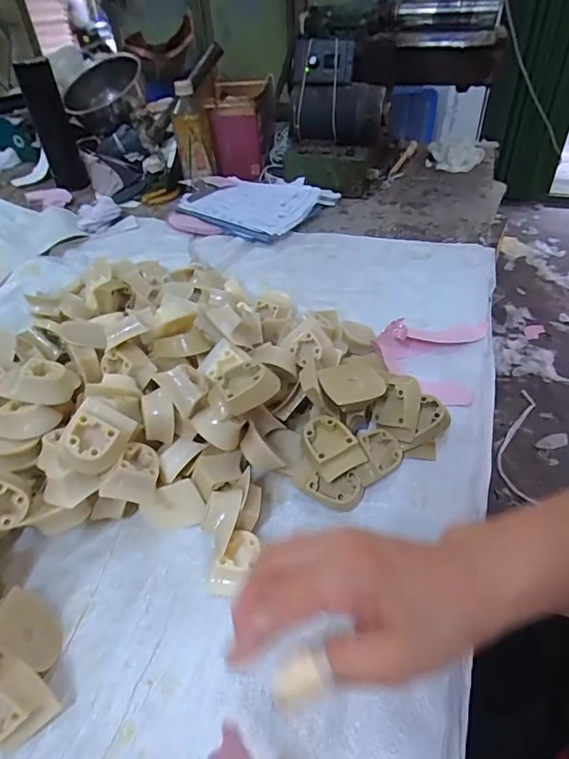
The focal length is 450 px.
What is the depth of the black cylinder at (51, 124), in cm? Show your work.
Edges: (30, 60), (75, 191)
Real size ≈ 26.6 cm
Size in pixels = √((75 - 30)² + (191 - 60)²) = 139 px
Depth = focal length · real size / size in pixels = 450 · 26.6 / 139 = 86.1 cm
